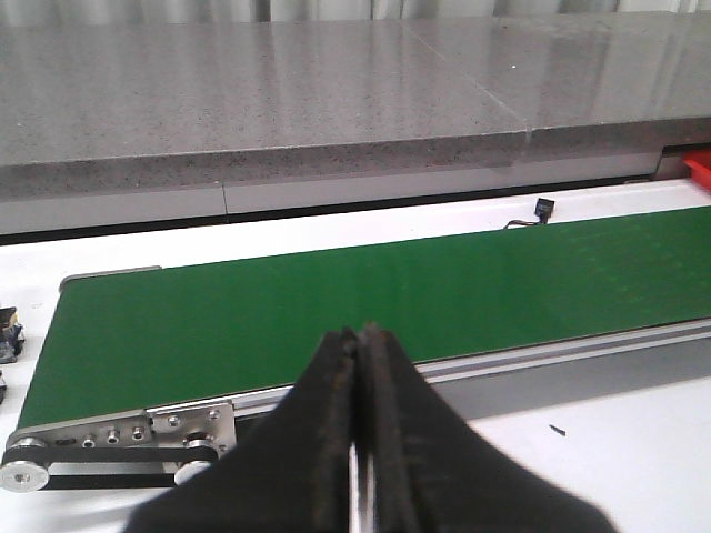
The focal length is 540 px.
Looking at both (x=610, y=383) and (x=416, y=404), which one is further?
(x=610, y=383)

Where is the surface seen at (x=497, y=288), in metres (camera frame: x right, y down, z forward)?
(0.116, 0.038, 0.452)

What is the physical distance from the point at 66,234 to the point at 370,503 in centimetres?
62.6

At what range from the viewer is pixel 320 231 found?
2.121ft

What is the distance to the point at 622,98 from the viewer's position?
2.545ft

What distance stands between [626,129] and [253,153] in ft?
1.543

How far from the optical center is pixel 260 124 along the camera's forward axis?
0.668 metres

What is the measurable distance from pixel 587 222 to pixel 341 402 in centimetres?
50.7

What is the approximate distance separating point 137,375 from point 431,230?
38.5 cm

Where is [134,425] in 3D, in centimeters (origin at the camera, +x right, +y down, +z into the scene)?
(-13.8, 11.4, 34.1)

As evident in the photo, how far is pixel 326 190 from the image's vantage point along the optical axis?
67.1 centimetres

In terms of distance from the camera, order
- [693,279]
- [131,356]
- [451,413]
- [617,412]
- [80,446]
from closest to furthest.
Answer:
[451,413]
[80,446]
[131,356]
[617,412]
[693,279]

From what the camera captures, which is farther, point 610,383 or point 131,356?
point 610,383

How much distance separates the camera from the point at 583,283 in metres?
0.457

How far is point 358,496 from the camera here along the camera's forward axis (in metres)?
0.103

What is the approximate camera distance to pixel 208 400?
352mm

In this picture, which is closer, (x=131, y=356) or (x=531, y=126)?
(x=131, y=356)

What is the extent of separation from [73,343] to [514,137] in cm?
52.6

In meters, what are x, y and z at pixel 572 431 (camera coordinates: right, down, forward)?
(0.165, 0.145, 0.419)

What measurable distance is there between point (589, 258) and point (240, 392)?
323mm

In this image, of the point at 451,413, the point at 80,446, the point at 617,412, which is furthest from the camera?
the point at 617,412

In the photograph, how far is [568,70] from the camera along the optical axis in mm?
889

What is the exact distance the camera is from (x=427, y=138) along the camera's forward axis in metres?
0.648
